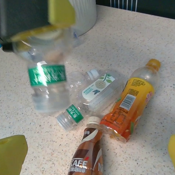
How much reach is still needed along the approach axis to get level with the brown coffee bottle near (x=87, y=157)? Give it in inches. -> 3.7
is the brown coffee bottle near (x=87, y=157) on the gripper's right side
Return a boolean. -> false
